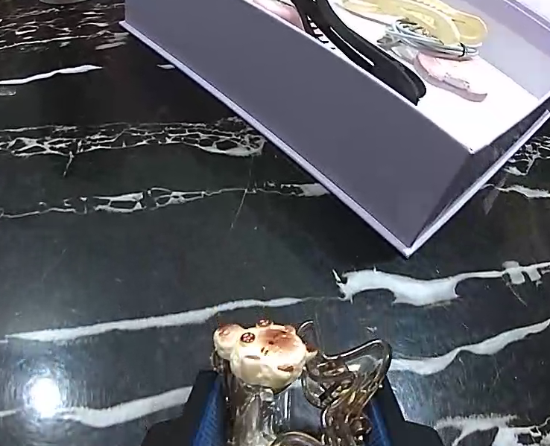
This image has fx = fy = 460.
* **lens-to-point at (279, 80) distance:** 0.192 m
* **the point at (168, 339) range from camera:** 0.144 m
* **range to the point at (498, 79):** 0.307 m
